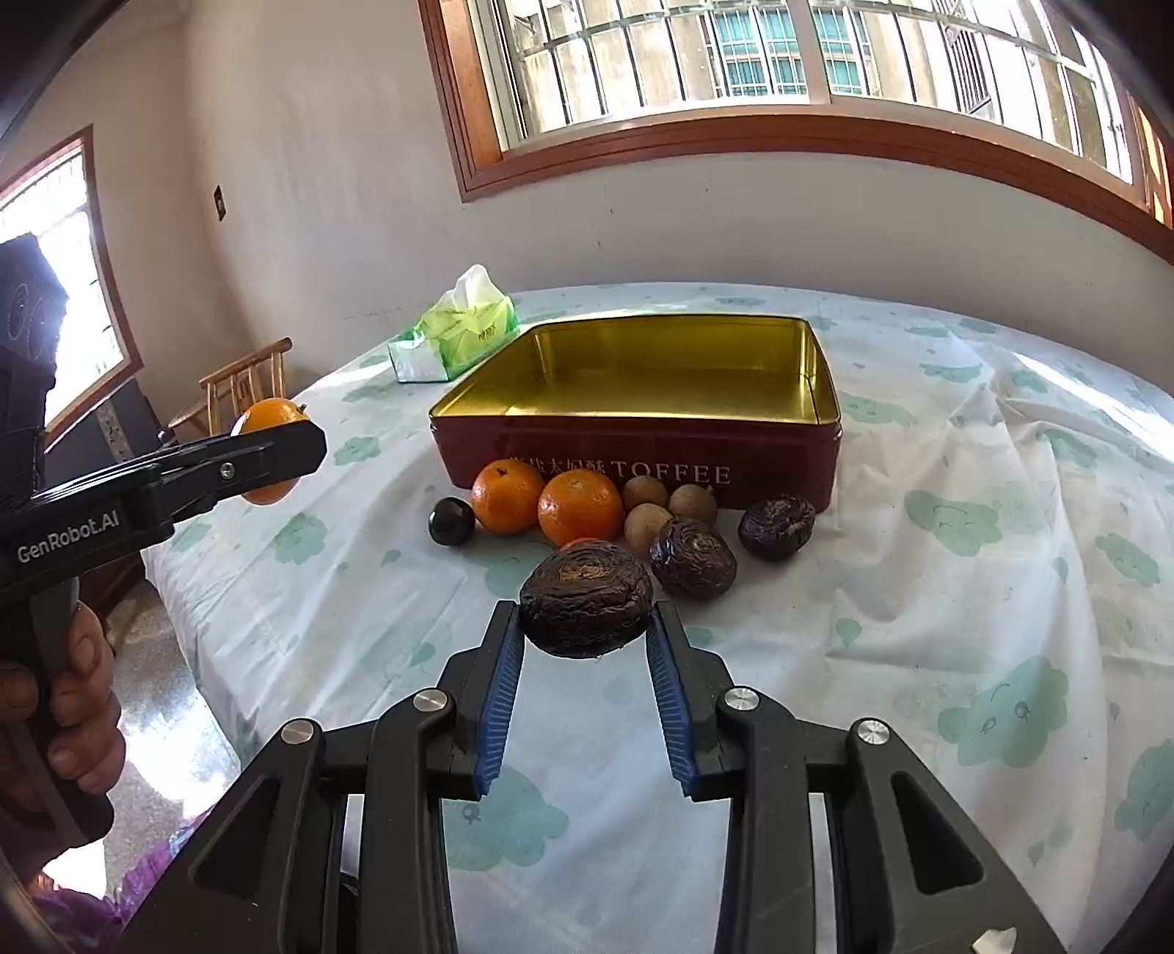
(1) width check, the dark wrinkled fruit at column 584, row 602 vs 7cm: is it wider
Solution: Nope.
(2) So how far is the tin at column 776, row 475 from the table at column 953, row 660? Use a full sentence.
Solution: The table at column 953, row 660 lies at a distance from the tin at column 776, row 475 of about 12.2cm.
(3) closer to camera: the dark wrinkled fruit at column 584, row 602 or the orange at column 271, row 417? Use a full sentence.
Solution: Between the dark wrinkled fruit at column 584, row 602 and the orange at column 271, row 417, the lens is nearest to the dark wrinkled fruit.
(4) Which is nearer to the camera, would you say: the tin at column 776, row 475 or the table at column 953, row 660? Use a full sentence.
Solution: Of the two, the tin at column 776, row 475 and the table at column 953, row 660, the one nearest the camera is the table.
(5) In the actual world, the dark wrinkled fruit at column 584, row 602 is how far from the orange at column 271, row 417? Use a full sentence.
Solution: The straight-line distance between the dark wrinkled fruit at column 584, row 602 and the orange at column 271, row 417 is 12.6cm.
